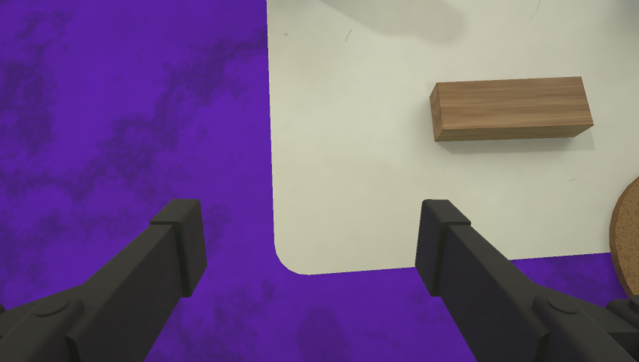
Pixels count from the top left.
Where along the depth axis is the block at 509,109, counting from the camera? [centimetres]

16.9 centimetres

Let me know the depth of pixel 16,66. [centimetres]

21.5 centimetres

Distance, pixel 366,181 to the block at 509,109? [centimetres]

8.0 centimetres

How much distance separates the camera from pixel 453,15? [centimetres]

20.5 centimetres

Pixel 634,292 is it farther from camera than pixel 549,44? Reply YES or NO.

NO

